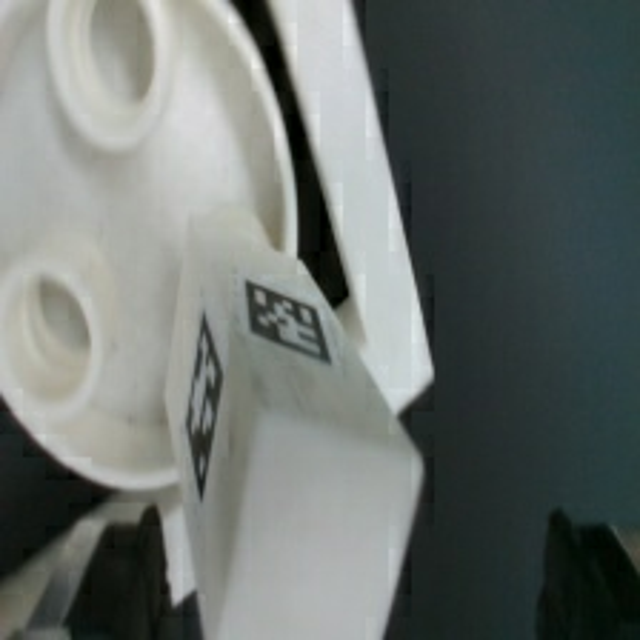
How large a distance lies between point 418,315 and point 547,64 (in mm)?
83

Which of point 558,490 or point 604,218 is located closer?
point 604,218

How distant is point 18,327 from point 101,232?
30 millimetres

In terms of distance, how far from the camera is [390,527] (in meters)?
0.092

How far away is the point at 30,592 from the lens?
17.1 centimetres

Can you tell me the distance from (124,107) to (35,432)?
0.065 m

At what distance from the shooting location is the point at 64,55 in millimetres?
135

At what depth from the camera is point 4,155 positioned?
0.141 m

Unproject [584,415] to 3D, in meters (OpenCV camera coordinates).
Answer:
(0.125, 0.027, 0.219)

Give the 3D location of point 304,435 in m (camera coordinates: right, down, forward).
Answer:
(-0.004, 0.013, 0.085)

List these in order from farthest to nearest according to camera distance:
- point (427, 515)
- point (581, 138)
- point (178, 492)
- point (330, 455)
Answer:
point (427, 515), point (581, 138), point (178, 492), point (330, 455)

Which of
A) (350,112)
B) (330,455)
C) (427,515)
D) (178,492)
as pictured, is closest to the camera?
(330,455)

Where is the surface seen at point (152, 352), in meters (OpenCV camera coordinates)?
(-0.063, 0.008, 0.166)

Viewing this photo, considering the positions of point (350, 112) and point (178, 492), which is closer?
point (350, 112)

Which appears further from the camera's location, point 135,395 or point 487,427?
point 487,427

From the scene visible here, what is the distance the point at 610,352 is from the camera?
8.45 inches

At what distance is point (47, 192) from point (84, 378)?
37 mm

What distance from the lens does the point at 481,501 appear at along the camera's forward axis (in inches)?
8.54

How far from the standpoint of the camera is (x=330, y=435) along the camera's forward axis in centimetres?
8.6

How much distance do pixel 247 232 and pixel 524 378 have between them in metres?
0.135

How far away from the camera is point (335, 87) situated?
0.458ft

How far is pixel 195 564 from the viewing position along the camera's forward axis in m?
0.106

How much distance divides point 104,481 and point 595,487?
225mm
